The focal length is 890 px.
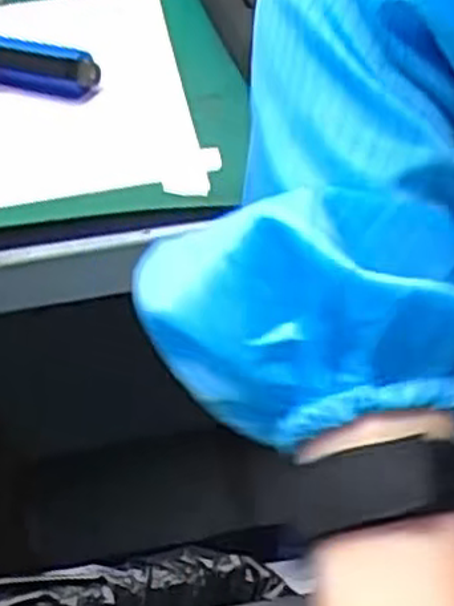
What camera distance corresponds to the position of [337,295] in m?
0.231

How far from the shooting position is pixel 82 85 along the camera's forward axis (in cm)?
65.8

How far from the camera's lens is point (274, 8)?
30.0cm

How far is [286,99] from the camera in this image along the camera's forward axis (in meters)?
0.286

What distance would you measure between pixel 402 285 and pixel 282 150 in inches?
2.69

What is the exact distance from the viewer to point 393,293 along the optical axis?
0.230 meters

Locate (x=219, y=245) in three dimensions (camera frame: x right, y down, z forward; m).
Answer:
(-0.002, -0.016, 0.259)

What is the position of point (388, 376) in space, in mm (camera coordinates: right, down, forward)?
(45, 20, 243)

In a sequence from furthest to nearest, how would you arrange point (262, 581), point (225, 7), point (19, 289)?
point (225, 7) → point (19, 289) → point (262, 581)

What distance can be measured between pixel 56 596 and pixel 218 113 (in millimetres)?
340

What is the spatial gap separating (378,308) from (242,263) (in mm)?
40

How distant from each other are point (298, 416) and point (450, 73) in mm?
108

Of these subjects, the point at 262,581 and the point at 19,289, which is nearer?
the point at 262,581

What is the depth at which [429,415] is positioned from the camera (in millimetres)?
243

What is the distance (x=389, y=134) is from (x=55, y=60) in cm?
42.7

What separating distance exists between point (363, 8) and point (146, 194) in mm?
282

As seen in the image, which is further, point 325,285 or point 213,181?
point 213,181

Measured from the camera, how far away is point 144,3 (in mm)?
835

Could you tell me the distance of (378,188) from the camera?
25.6 centimetres

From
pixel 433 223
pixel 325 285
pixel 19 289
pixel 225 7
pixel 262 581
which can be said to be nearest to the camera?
pixel 325 285

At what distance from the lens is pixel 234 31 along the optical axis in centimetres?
75.9

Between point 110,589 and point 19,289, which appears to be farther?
point 19,289

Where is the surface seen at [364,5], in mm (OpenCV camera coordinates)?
(39, -83, 267)
